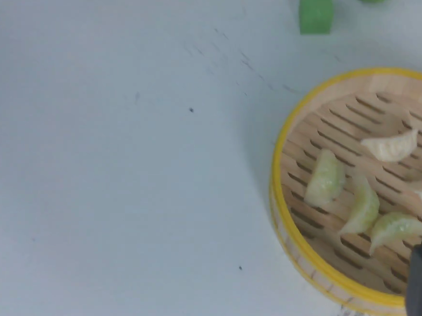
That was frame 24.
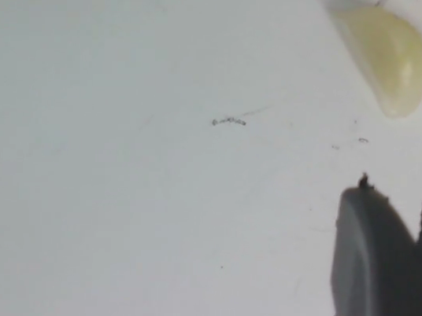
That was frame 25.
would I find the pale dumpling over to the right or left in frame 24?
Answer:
Right.
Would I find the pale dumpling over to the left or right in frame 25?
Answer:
Right.
